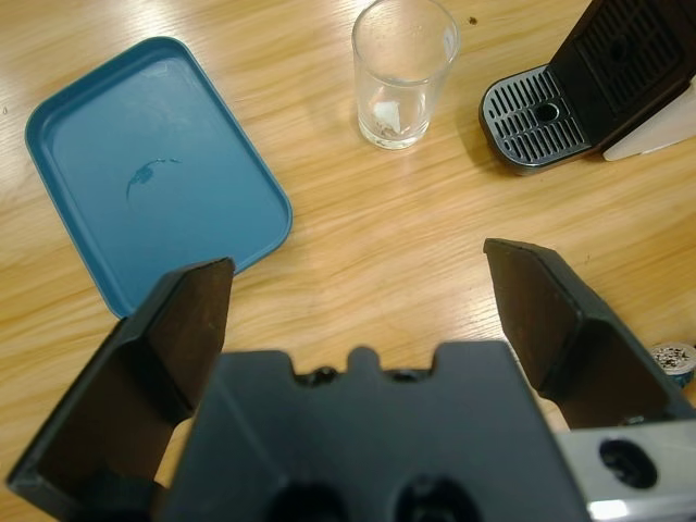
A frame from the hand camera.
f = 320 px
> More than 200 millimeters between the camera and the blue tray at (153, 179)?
Yes.
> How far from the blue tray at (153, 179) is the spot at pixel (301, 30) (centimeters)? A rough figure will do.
Approx. 20 centimeters.
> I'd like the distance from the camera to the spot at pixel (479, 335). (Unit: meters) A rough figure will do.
Approx. 0.27 meters.
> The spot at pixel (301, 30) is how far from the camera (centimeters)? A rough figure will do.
Approx. 31 centimeters.
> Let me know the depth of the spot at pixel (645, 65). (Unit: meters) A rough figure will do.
Approx. 0.20 meters.
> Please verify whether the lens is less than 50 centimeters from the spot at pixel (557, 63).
Yes.
